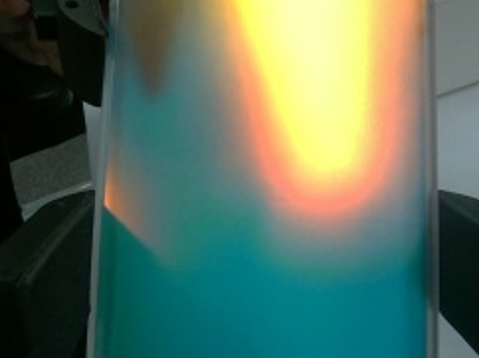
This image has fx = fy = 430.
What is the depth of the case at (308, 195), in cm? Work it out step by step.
Physical size ≈ 6.6 cm
Opposite edges: (97, 195), (436, 195)
Size in pixels = 436 − 97 = 339 px
Depth = focal length × physical size ÷ size in pixels = 430 × 6.6 ÷ 339 = 8.4 cm
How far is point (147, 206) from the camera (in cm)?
8.3
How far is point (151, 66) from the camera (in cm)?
8.7
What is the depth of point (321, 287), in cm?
8.1
